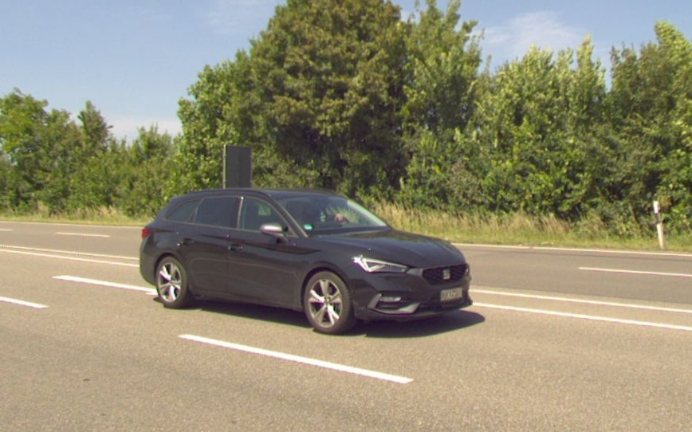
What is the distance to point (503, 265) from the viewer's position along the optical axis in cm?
1473

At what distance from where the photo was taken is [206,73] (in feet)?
115

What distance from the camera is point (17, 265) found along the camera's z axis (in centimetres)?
1602

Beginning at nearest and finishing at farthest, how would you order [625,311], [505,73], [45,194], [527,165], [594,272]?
[625,311] → [594,272] → [527,165] → [505,73] → [45,194]

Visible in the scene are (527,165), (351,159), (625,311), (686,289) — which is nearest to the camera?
(625,311)

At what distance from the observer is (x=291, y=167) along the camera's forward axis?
3048cm

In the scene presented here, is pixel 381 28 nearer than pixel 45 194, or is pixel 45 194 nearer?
pixel 381 28

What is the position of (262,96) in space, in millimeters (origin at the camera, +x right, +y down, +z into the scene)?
(-3112, -4415, 30096)

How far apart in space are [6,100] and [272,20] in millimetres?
21536

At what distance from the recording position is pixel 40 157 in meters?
41.7

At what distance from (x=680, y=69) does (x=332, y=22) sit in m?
11.7

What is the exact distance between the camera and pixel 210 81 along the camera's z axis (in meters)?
35.0

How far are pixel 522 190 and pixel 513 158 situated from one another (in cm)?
160

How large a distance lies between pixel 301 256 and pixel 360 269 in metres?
0.70

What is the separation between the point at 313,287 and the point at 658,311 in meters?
4.07

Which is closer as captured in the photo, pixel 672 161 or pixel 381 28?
pixel 672 161

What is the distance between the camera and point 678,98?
833 inches

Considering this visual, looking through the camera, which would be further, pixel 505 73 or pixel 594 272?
pixel 505 73

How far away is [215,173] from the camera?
33.5 m

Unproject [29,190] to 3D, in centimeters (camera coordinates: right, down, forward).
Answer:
(-1701, -143, 4381)

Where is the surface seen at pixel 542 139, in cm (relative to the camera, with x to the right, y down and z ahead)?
(572, -215, 2279)

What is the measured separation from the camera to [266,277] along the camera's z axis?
28.1 feet

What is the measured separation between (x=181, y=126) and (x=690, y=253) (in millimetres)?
24305
